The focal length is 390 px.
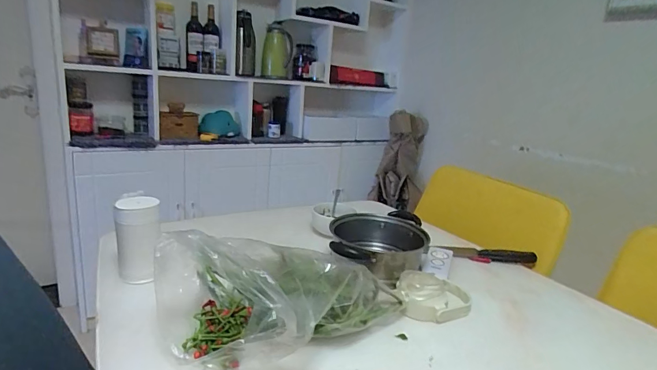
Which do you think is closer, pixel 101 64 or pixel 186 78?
pixel 101 64

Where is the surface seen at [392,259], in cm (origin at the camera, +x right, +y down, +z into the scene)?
(11.6, 13.3, 70.4)

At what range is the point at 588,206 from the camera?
140.3cm

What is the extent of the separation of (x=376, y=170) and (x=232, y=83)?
0.861m

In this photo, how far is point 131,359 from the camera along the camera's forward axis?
534 mm

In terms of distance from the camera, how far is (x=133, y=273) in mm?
655

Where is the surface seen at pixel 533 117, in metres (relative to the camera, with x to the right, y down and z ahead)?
(0.828, -0.272, 1.583)

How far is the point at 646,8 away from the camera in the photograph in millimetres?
1178

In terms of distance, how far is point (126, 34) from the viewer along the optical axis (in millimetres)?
1427

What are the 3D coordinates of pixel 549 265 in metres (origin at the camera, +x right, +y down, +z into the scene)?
(0.473, 0.171, 0.839)

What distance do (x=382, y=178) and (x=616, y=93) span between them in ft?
3.480

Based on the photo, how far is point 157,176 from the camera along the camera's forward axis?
1.546 meters

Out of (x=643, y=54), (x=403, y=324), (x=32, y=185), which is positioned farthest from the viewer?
(x=32, y=185)

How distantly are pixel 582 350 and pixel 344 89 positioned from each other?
5.164 ft

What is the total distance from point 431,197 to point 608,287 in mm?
479

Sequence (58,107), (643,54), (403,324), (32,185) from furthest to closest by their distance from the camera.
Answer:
(32,185), (58,107), (643,54), (403,324)

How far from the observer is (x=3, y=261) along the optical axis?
0.649 meters

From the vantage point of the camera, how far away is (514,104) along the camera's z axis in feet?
5.400

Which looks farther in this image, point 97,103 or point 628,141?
point 97,103

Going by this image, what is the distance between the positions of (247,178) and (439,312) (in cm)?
128.5

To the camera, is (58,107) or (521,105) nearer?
(58,107)

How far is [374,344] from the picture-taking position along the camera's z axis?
55.5 centimetres

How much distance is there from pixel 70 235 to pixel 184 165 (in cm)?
56.5
